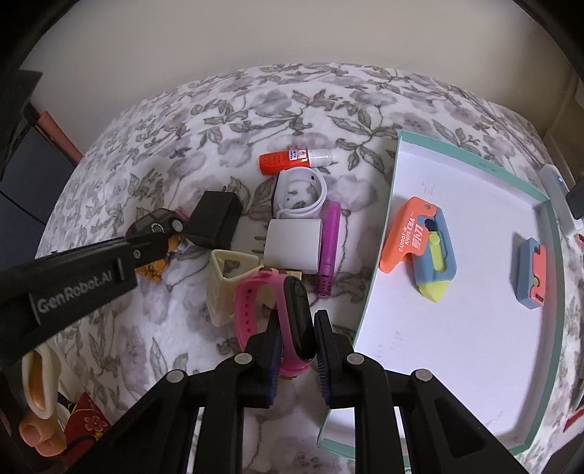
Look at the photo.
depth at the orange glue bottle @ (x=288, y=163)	211 mm
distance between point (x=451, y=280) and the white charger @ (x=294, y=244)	126 mm
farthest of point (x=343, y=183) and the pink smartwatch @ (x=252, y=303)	point (x=343, y=183)
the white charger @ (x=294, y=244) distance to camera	168 mm
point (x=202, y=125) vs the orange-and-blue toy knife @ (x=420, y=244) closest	the orange-and-blue toy knife @ (x=420, y=244)
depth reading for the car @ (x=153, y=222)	138 mm
